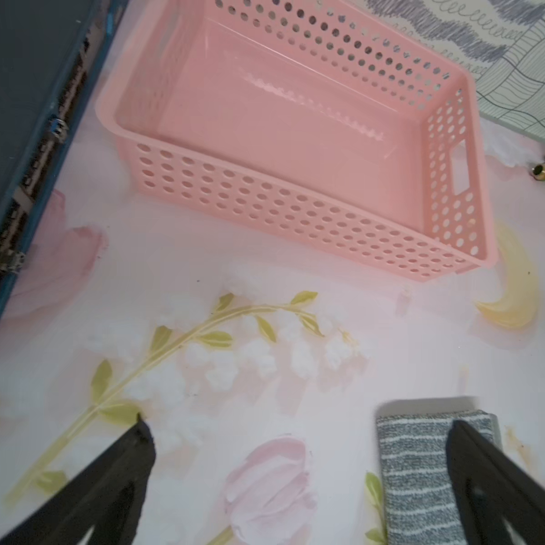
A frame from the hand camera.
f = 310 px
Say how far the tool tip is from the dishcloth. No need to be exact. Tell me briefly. The distance from the fingertips to the dishcloth is 25 cm.
